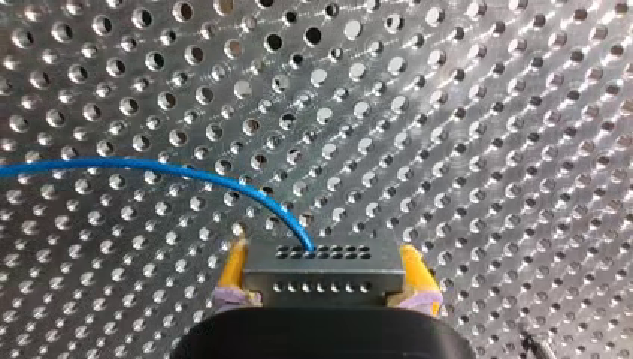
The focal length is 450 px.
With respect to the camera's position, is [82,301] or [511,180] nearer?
[511,180]

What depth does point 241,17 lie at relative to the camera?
21.8 centimetres

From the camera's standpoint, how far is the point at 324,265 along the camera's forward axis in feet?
0.378

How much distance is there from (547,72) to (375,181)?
0.342 ft

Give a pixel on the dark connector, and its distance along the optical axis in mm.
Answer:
[324,259], 117 mm

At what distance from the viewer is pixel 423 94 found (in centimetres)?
23.5

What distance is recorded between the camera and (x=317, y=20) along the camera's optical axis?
8.62 inches

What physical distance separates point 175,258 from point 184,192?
4.5 centimetres

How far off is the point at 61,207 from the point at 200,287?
93 millimetres

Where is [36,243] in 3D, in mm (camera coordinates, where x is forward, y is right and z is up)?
(269, -168, -30)

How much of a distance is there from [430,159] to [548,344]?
160 millimetres

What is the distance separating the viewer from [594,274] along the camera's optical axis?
0.285 metres

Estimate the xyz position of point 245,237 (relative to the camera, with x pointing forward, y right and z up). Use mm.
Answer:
(269, -44, -27)

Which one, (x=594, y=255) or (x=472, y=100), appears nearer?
(x=472, y=100)

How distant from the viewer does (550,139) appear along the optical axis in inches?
9.73

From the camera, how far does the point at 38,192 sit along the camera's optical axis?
0.837 ft

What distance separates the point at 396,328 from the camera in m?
0.082

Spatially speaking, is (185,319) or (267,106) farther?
(185,319)
